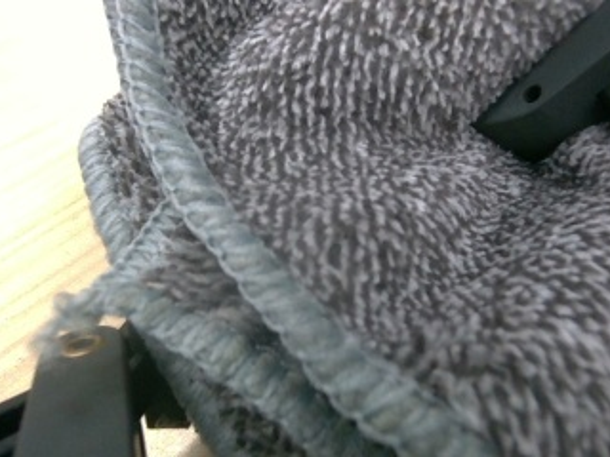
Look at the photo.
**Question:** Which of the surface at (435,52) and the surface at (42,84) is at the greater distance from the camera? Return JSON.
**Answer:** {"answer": "surface at (42,84)"}

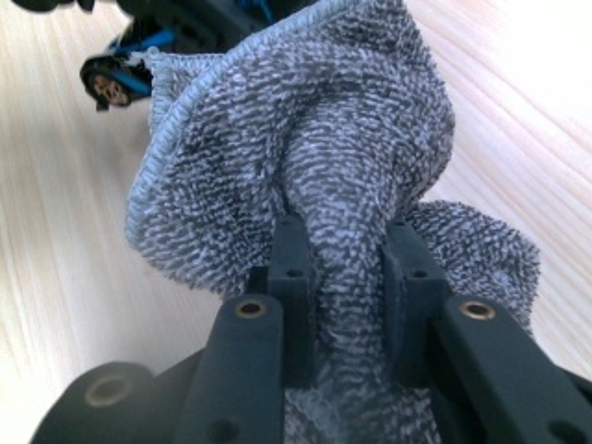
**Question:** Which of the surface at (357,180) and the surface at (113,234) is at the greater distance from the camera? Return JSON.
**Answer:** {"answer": "surface at (113,234)"}

